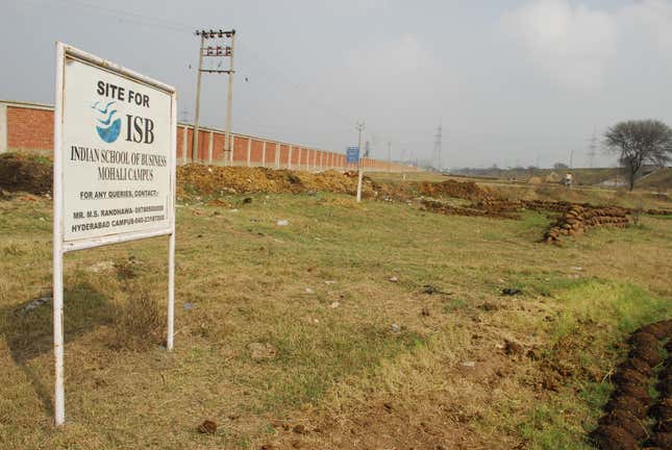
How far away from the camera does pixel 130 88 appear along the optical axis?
3.13m

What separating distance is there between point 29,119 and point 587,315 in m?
17.2

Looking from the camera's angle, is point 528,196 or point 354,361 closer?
point 354,361

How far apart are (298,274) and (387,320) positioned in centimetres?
184

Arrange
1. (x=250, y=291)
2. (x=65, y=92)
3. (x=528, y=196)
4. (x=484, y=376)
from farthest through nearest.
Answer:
(x=528, y=196), (x=250, y=291), (x=484, y=376), (x=65, y=92)

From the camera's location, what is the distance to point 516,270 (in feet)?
23.8

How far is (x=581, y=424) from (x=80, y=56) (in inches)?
148

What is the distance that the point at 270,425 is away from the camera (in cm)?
278

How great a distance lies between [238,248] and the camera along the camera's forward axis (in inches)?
292

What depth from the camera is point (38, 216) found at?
9477 mm

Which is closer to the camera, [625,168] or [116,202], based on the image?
[116,202]

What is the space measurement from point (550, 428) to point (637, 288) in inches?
182

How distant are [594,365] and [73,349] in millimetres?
4193

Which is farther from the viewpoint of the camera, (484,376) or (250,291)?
(250,291)

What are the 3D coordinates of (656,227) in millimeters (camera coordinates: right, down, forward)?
(11605, 94, 17172)

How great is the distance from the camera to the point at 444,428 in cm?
288

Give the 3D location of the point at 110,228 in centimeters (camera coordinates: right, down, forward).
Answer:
(-143, 2, 301)

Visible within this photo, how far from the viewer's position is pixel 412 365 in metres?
3.61

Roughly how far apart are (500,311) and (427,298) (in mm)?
808

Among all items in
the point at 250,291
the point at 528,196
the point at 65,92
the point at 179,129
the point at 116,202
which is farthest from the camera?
the point at 528,196

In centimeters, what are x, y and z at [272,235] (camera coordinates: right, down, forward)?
(-131, 23, 980)

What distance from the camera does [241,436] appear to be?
8.71 feet

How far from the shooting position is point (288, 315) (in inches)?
179
